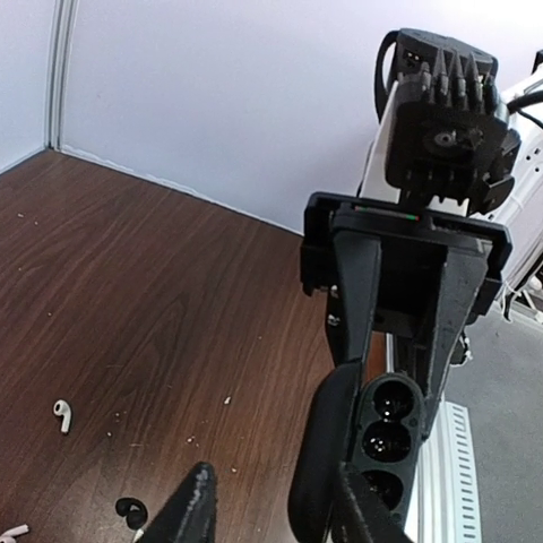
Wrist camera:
**If the photo is trimmed a little at a time from the top, which of the white earbud at pixel column 61, row 410 or the black earbud at pixel column 129, row 508 gets cut off first?**
The white earbud

**If you cropped rows off the top of the photo one at a time, which of the black earbud at pixel column 129, row 508 or the white earbud at pixel column 61, row 410 would disappear first?**
The white earbud

